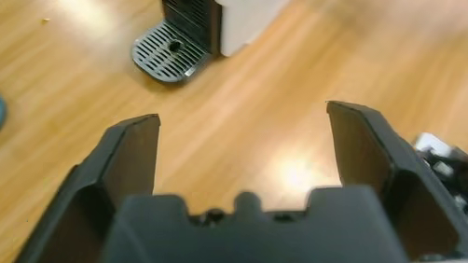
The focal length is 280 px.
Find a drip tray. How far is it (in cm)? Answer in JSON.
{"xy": [165, 54], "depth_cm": 35.0}
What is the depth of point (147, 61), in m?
0.345
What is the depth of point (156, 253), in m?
0.049
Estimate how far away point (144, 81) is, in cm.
35.9
